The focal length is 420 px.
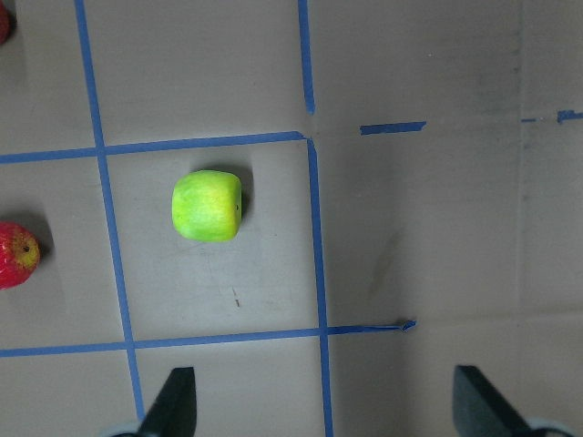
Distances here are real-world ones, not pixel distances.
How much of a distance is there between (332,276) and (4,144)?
40.5 centimetres

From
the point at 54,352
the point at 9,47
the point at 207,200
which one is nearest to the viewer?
the point at 207,200

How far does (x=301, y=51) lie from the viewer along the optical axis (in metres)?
0.458

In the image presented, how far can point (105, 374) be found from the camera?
20.73 inches

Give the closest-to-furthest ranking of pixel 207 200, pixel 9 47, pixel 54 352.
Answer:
pixel 207 200 < pixel 9 47 < pixel 54 352

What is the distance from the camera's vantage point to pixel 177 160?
0.479 metres

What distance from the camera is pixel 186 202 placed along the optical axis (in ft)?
1.368

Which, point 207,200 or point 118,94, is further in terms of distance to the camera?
point 118,94

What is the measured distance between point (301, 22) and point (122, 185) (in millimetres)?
270

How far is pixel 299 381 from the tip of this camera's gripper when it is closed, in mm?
398

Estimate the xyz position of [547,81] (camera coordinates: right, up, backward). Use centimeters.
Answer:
(27.9, 15.1, -46.5)

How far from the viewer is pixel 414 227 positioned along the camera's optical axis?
1.621 feet

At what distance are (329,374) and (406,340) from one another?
106mm

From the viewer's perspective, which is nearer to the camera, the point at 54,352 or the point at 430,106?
the point at 430,106

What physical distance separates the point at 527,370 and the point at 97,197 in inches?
22.29

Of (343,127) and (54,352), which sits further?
(54,352)

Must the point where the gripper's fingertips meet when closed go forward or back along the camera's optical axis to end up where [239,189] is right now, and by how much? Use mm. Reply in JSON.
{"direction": "forward", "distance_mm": 283}

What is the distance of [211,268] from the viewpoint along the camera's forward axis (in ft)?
1.649

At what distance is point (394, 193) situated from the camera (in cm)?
48.7

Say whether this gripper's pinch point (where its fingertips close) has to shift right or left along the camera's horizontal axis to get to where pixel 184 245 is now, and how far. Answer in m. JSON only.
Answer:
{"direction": "left", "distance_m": 0.143}

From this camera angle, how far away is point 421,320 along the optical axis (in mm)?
515

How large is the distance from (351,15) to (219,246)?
0.968ft

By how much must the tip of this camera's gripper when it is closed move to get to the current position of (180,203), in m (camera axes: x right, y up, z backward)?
(-0.126, 0.073, -0.258)

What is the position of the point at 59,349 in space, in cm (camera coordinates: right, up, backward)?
(-29.2, -16.3, -52.0)

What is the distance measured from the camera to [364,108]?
1.540 ft

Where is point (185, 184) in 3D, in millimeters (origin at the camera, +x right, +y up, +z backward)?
(-110, 34, -423)

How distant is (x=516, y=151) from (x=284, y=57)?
0.282 meters
